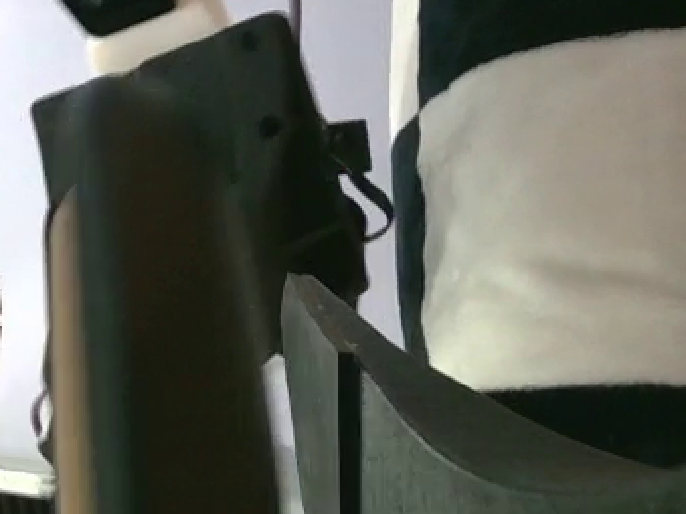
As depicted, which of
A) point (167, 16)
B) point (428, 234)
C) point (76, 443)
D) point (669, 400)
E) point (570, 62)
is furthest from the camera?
point (428, 234)

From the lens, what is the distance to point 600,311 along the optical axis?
352 millimetres

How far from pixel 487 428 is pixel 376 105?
30.68 inches

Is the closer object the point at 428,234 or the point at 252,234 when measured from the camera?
the point at 252,234

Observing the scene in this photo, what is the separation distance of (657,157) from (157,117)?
0.228 metres

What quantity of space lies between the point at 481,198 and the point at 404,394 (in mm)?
303

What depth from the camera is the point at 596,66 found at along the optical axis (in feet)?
1.218

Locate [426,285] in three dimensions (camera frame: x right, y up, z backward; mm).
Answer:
(38, -13, -434)

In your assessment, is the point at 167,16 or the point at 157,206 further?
the point at 167,16

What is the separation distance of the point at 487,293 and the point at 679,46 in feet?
0.406

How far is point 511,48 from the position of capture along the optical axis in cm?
39.1

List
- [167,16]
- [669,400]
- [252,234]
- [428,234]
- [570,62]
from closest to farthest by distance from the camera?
[252,234]
[167,16]
[669,400]
[570,62]
[428,234]

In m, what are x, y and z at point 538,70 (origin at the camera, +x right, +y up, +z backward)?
(0.082, 0.081, -0.382)

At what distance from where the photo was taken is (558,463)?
7.4cm

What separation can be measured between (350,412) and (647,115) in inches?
11.57

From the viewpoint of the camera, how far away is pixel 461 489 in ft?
0.208

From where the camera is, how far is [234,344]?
19.3cm

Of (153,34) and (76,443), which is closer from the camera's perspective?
(76,443)

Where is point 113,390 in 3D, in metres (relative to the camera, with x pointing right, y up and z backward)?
(-0.047, -0.027, -0.171)

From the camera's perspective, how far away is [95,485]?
0.546 ft

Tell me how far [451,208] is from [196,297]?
23.9cm

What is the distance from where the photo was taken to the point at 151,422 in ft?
0.567

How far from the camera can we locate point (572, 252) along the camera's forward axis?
1.183ft
